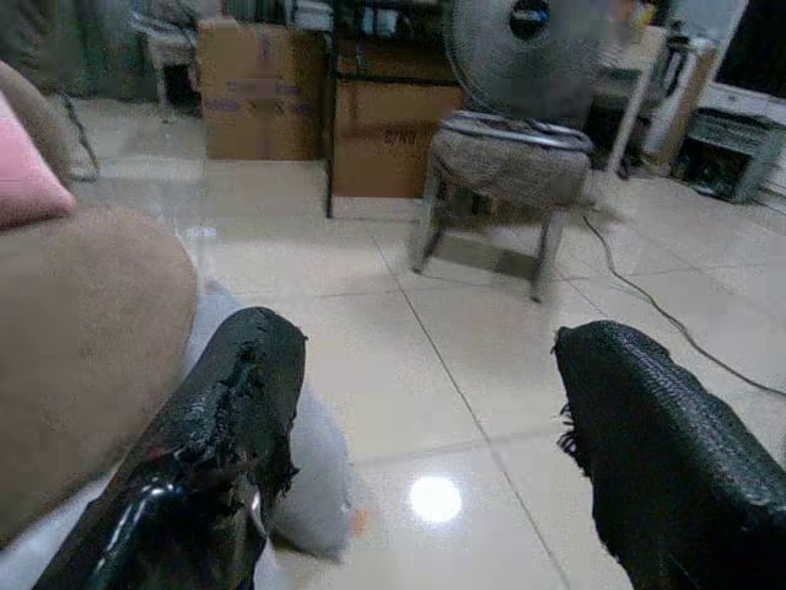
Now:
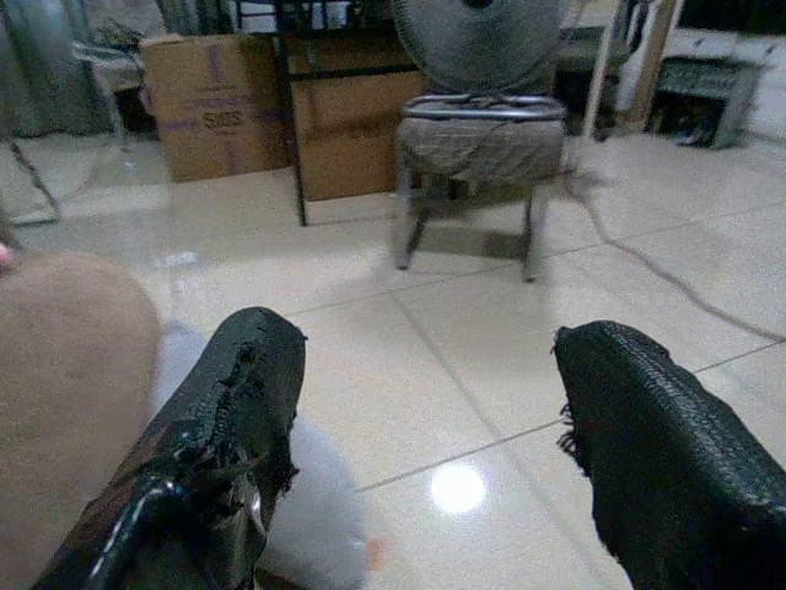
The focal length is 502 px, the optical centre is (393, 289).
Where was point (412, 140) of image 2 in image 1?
[444, 152]
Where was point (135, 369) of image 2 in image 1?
[176, 316]
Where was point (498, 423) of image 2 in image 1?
[485, 423]
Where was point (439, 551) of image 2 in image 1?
[417, 530]
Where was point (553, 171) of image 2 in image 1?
[573, 200]
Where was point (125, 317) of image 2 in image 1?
[170, 270]
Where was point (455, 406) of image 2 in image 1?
[449, 404]
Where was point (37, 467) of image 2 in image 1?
[92, 381]
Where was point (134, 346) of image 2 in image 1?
[176, 296]
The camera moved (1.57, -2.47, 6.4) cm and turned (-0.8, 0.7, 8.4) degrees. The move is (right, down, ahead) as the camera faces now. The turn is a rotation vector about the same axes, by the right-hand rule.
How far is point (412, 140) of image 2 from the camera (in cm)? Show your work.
In image 1: (444, 152)
Lens distortion: small
Corrected for the turn = (444, 152) rotated by (0.8, -0.7, -8.4) degrees = (417, 139)
Disparity in x = 417 − 412 = 5 px, too small to triangulate
Estimated depth ≈ 120.0 cm
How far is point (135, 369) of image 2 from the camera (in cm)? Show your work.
In image 1: (176, 316)
Lens distortion: small
Corrected for the turn = (176, 316) rotated by (0.8, -0.7, -8.4) degrees = (175, 341)
Disparity in x = 175 − 135 = 40 px
Pixels from centre = 175 − 393 = -218 px
Depth = (focal length × move right − pixels from centre × move ahead) / disparity = (502 × 1.57 − (-218) × 6.4) / 40 = (788.14 − (-1395.2)) / 40 = 2183.34 / 40 = 54.6 cm
